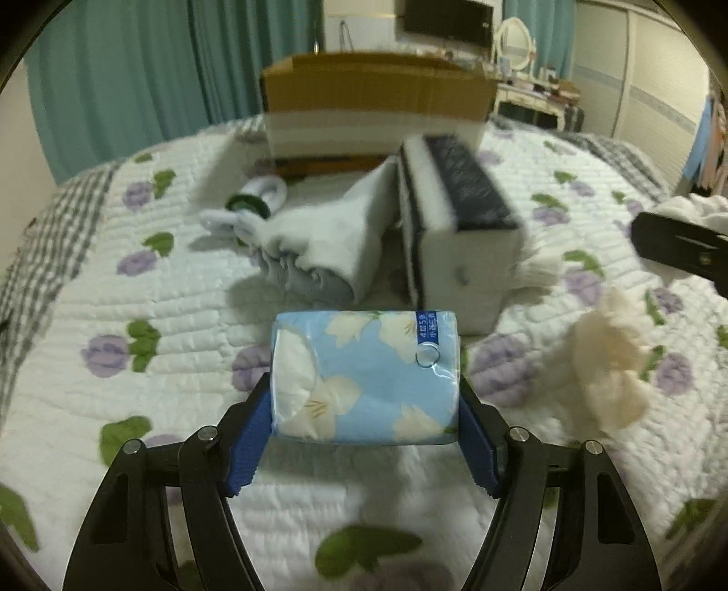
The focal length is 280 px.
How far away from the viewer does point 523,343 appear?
0.151 meters

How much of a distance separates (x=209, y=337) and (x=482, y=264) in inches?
6.38

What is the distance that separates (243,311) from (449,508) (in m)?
0.167

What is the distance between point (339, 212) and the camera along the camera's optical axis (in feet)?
0.501

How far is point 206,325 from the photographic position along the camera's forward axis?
0.542ft

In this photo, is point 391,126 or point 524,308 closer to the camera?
point 524,308

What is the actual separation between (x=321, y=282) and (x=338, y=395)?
0.065 m

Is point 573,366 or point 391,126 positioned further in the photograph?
point 391,126

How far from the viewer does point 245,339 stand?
0.532ft

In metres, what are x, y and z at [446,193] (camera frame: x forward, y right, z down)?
(0.113, 0.038, -0.050)

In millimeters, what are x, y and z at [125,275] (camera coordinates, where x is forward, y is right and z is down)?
(180, -207, -27)

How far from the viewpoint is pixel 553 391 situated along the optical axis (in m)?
0.134

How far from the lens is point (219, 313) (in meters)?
0.171

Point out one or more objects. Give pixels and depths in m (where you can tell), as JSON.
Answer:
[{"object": "crumpled cream cloth", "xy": [609, 359]}, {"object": "light blue tissue pack", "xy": [364, 375], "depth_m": 0.100}, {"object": "bed quilt", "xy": [90, 281]}]

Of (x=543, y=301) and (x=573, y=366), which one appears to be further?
(x=543, y=301)

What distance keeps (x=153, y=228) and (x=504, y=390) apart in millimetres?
325

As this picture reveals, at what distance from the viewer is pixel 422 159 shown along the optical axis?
0.456ft

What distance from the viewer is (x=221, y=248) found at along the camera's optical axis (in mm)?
208
